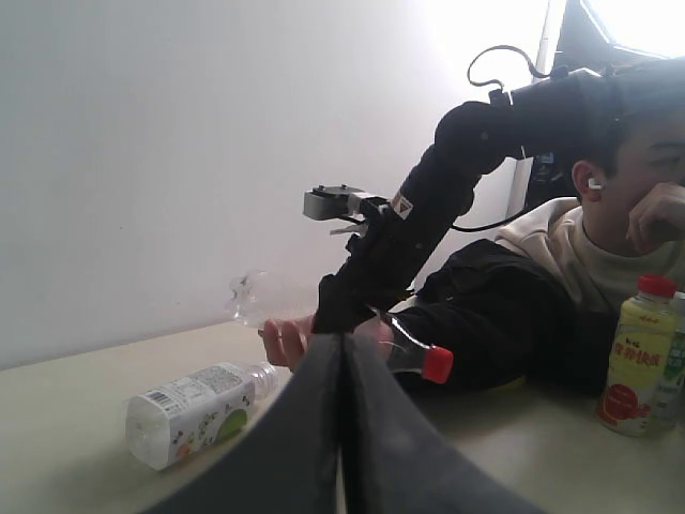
Operator: Is the surface at x=529, y=231 located more distant from the camera compared to the surface at x=132, y=225? Return JSON.
Robot: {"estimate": true}
Operator: Camera distance of the surface at x=139, y=126? Use mm. Return JSON.
Robot: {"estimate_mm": 664}
Operator: Estimate the camera's range to the surface at x=522, y=190. Use mm. Return JSON.
Robot: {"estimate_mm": 1277}
